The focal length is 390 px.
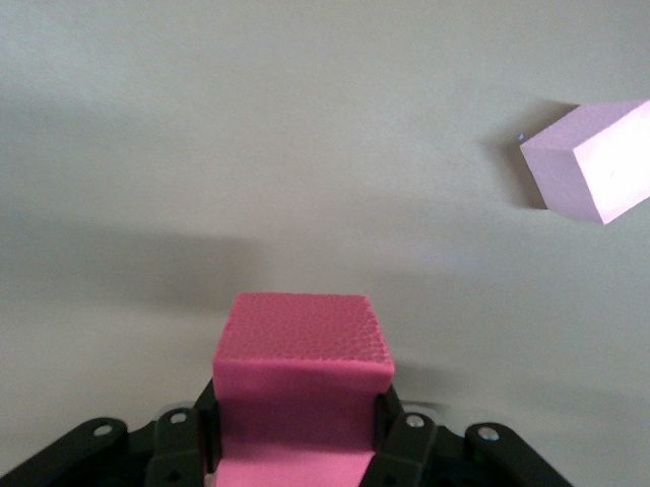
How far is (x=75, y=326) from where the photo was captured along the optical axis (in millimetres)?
304

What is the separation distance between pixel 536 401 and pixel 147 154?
412mm

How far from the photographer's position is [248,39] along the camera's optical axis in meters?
0.266

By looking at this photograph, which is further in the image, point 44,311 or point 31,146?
point 44,311

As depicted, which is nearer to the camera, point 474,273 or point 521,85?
point 521,85

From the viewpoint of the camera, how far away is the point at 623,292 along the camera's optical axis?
36.3cm

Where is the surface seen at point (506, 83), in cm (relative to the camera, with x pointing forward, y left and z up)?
(29.7, -13.5, 12.5)

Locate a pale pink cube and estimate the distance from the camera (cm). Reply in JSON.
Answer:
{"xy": [594, 163], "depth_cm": 26.0}

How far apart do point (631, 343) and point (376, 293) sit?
266 millimetres

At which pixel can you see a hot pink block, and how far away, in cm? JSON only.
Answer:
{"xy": [302, 376], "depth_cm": 12.8}

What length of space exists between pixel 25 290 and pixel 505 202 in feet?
1.246

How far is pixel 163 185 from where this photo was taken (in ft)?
0.932

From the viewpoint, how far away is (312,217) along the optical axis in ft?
1.003

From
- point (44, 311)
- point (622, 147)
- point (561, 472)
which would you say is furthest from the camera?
point (561, 472)

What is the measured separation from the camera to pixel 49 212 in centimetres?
27.9

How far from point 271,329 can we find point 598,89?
0.325 metres

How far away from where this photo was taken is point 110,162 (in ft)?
0.904

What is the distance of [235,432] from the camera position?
132mm

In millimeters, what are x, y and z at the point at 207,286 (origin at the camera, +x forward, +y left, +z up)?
(309, 95, -30)
